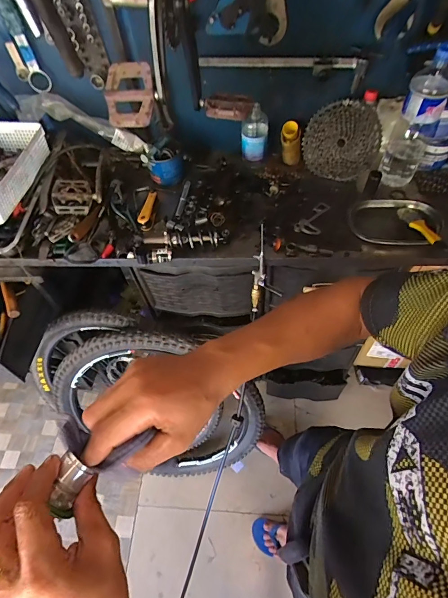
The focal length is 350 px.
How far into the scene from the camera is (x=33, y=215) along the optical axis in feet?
2.884

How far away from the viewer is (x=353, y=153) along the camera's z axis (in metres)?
0.927

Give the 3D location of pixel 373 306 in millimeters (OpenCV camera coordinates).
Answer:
(169, 9, 398)

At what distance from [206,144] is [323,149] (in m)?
0.340

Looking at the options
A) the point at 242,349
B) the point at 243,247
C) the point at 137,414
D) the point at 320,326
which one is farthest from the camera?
the point at 243,247

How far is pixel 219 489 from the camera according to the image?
1.305 metres

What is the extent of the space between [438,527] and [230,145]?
100.3cm

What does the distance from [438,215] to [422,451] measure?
0.774 meters

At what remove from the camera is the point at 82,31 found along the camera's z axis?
81.5 cm

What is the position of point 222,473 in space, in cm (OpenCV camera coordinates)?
(-0.6, 65.8, 132.3)

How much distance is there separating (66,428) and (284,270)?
25.78 inches

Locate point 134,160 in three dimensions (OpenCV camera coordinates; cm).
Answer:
(-26.2, -40.6, 103.0)

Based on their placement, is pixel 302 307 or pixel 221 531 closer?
pixel 302 307

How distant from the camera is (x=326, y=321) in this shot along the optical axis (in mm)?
408

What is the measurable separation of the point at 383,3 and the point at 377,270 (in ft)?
1.777

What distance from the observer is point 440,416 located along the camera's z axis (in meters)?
0.251

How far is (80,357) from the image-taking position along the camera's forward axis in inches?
40.79

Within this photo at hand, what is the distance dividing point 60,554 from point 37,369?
1.149m

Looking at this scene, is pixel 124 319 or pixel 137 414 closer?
pixel 137 414

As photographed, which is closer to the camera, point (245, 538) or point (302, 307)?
point (302, 307)

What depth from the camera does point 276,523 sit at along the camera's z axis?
123.6 cm

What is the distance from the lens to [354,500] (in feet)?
1.125

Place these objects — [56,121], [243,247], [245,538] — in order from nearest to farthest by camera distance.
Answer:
1. [243,247]
2. [56,121]
3. [245,538]
